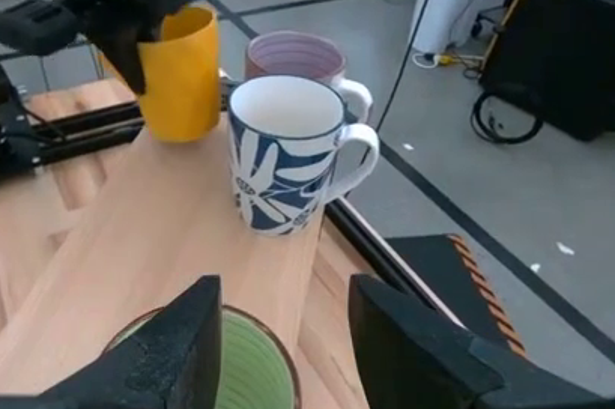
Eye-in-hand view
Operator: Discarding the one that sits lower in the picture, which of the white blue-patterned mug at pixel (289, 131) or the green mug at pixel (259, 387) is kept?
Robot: The white blue-patterned mug.
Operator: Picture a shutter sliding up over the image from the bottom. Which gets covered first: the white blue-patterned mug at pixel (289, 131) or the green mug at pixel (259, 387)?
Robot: The green mug.
